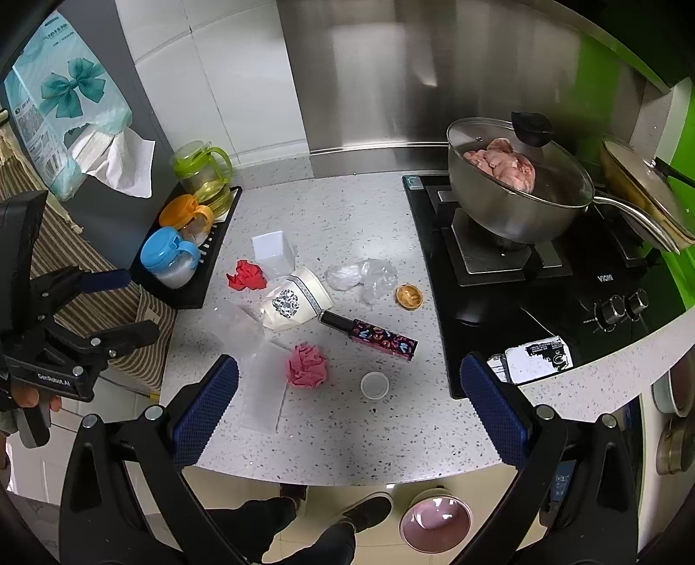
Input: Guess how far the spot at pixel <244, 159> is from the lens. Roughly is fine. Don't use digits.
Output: Four hundred ninety-three millimetres.
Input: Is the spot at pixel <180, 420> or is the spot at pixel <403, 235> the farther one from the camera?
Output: The spot at pixel <403, 235>.
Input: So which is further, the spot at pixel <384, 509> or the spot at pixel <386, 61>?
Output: The spot at pixel <384, 509>.
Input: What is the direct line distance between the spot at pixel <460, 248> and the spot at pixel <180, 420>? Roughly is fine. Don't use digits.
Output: Three hundred ninety-five millimetres.
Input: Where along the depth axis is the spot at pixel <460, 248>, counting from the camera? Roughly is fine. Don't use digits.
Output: Three hundred seventy-six millimetres.
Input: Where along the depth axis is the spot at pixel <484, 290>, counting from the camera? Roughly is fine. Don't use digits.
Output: Three hundred thirty-eight millimetres.
